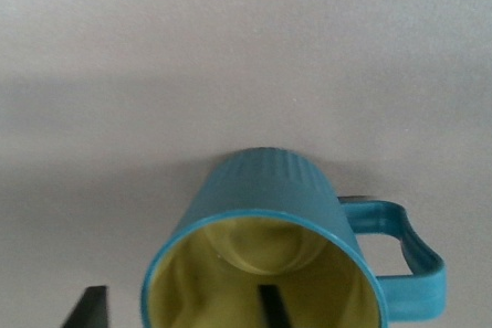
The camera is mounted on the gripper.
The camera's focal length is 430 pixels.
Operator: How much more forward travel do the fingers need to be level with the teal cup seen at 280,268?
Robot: 5.7 centimeters.
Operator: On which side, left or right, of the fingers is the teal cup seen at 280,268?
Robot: Right.
